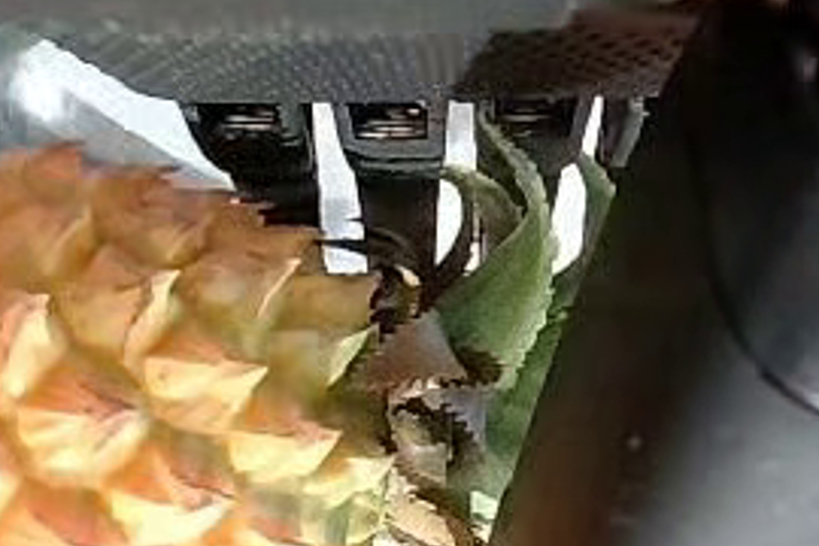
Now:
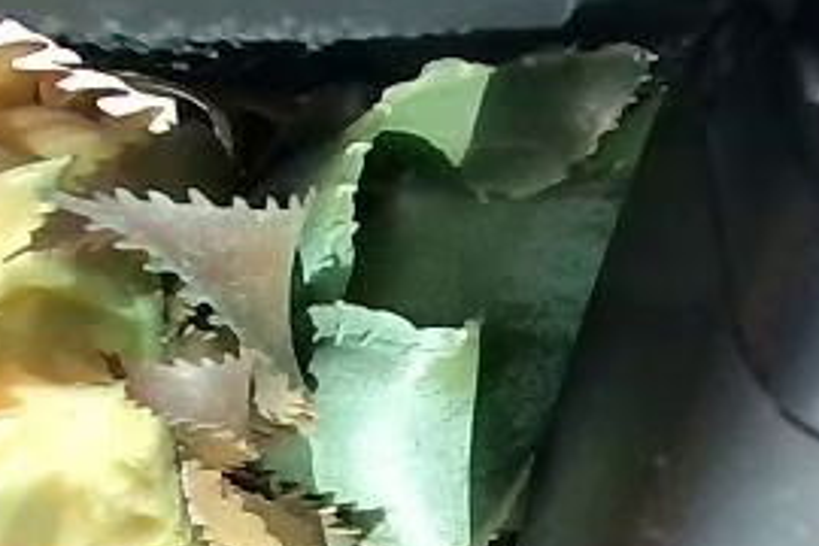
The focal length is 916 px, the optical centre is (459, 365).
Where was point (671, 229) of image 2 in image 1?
on the gripper
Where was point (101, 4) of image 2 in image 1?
on the gripper
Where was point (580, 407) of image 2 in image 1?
on the gripper
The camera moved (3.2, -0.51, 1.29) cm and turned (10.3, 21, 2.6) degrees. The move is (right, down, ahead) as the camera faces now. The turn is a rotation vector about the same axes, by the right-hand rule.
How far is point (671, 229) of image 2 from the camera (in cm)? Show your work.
In image 1: it moves with the camera, so can't triangulate
Depth by eye ≈ 6.3 cm
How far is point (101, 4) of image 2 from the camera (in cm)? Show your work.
In image 1: it moves with the camera, so can't triangulate
Depth by eye ≈ 6.1 cm
